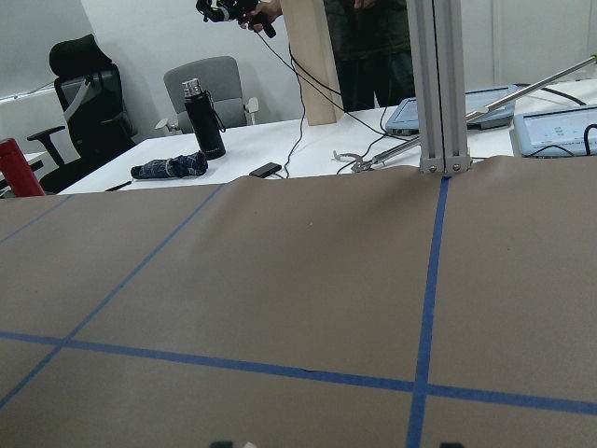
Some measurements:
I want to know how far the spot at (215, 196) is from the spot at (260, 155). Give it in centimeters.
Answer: approximately 46 centimeters
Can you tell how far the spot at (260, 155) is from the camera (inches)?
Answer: approximately 47 inches
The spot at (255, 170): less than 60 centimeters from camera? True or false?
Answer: false
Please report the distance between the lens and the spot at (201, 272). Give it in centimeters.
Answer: approximately 56 centimeters
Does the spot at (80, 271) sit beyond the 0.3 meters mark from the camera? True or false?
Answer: true
